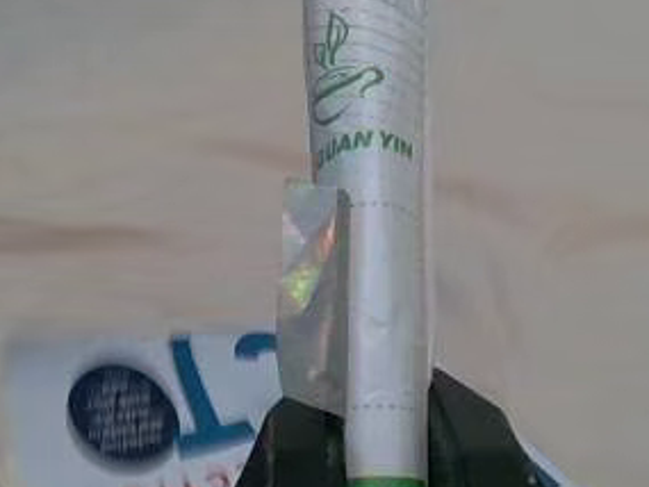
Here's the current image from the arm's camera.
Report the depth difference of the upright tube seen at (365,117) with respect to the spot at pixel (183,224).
-32 centimeters
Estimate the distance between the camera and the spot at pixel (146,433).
26 centimeters
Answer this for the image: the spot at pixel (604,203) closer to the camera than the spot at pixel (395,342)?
no
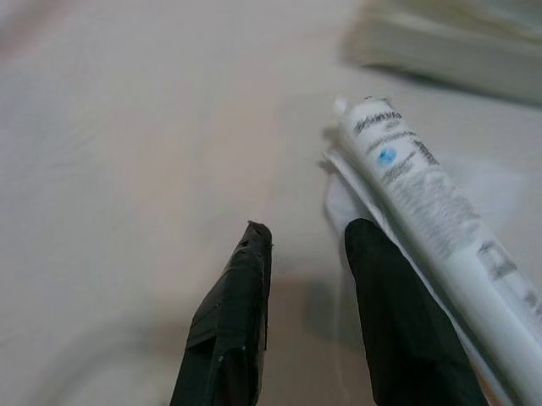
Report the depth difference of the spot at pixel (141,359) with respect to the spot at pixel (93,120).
-5 centimeters
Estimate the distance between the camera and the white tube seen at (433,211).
9 centimeters
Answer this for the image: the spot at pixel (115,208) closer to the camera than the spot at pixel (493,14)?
no
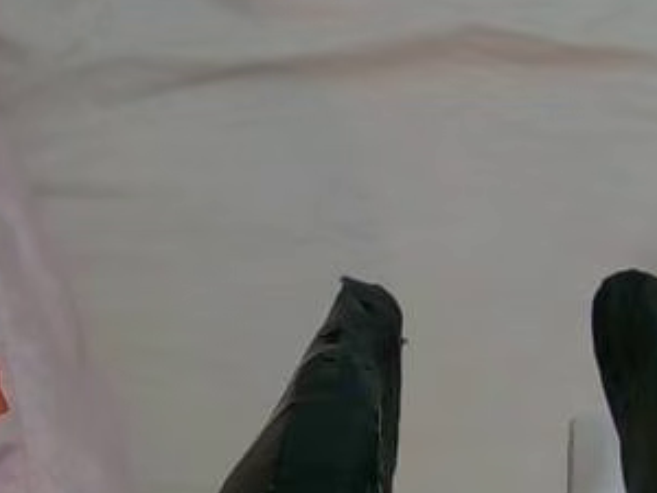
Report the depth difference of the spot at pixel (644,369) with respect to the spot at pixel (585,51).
-38 centimeters
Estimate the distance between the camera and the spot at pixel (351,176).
43 centimeters
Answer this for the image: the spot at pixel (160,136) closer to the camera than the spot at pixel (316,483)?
no
